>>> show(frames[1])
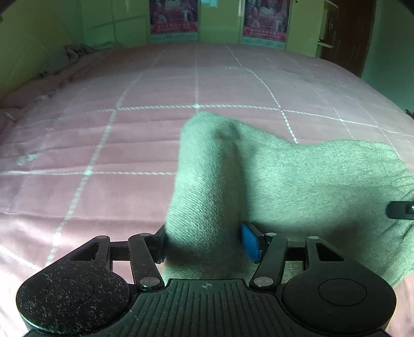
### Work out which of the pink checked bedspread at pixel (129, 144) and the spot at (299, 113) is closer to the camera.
pink checked bedspread at pixel (129, 144)

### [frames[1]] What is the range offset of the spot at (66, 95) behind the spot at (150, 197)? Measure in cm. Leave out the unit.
22.3

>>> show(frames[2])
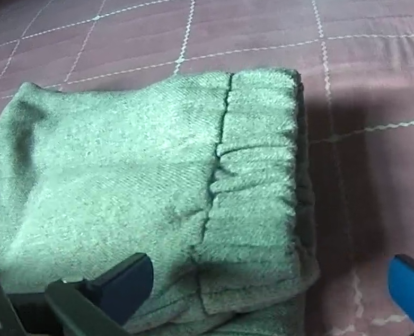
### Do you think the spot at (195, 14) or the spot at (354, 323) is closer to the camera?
spot at (354, 323)

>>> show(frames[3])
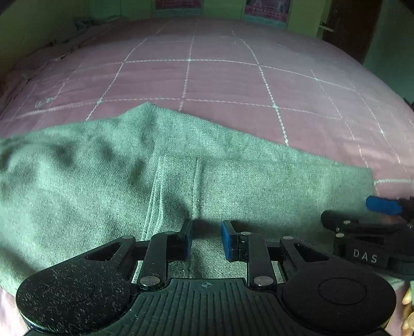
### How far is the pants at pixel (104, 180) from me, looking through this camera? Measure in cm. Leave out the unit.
17.2

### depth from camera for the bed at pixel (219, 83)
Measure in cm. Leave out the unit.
31.1

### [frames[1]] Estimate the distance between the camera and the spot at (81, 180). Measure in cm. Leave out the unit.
23.4

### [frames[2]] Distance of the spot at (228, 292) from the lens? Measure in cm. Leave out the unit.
17.1

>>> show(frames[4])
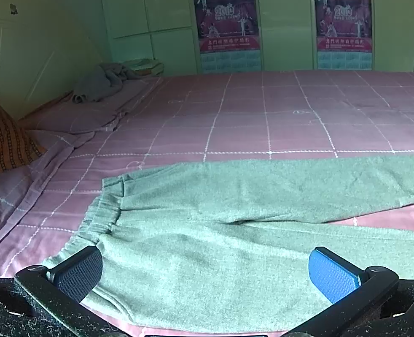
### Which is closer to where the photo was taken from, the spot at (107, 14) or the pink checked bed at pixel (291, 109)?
pink checked bed at pixel (291, 109)

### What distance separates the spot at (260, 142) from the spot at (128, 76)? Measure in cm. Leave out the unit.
100.8

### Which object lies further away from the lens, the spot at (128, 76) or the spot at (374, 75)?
spot at (128, 76)

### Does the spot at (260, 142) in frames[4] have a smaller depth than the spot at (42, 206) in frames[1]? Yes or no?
No

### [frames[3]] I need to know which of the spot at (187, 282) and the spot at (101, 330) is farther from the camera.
spot at (187, 282)

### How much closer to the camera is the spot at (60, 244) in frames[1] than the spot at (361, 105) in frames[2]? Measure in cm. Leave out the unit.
11.2

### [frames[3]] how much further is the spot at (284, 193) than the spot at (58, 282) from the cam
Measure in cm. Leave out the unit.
13.5

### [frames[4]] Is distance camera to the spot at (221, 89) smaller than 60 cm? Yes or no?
No

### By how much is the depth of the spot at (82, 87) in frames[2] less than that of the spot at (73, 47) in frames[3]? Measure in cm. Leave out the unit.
8.7

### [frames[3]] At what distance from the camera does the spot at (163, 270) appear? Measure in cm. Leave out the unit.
6.9

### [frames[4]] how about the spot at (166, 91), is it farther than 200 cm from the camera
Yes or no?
No

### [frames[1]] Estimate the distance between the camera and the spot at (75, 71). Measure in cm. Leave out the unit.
65.2

